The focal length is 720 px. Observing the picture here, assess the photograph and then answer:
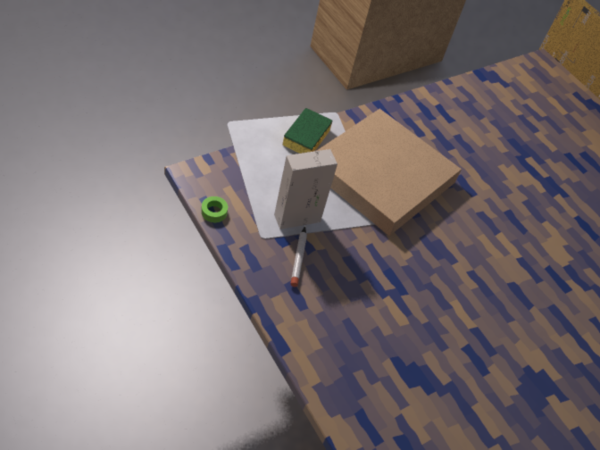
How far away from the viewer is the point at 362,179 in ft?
4.958

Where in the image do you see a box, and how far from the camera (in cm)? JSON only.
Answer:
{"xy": [304, 188], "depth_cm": 137.1}

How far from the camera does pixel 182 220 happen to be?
7.332 ft

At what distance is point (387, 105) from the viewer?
68.39 inches

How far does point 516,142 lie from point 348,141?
43.2 cm

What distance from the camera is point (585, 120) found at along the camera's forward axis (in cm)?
181.2

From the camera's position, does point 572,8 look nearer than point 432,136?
No

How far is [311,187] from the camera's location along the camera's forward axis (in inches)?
54.06

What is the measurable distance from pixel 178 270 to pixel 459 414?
1079 mm

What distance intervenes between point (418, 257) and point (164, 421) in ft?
2.688

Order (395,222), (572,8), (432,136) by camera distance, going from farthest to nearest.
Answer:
1. (572,8)
2. (432,136)
3. (395,222)

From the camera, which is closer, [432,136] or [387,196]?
[387,196]

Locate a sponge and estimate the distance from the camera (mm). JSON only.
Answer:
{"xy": [307, 131], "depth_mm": 1592}

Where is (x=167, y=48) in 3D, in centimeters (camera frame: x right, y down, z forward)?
(-50.6, -67.3, 271.8)

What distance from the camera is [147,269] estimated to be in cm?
210.5

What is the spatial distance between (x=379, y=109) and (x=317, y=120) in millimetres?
149

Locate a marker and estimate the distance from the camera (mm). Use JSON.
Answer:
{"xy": [298, 258], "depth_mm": 1400}

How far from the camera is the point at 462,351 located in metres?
1.351

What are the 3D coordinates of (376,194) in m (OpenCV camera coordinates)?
(0.157, -0.064, 1.493)

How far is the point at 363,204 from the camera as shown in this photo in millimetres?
1493
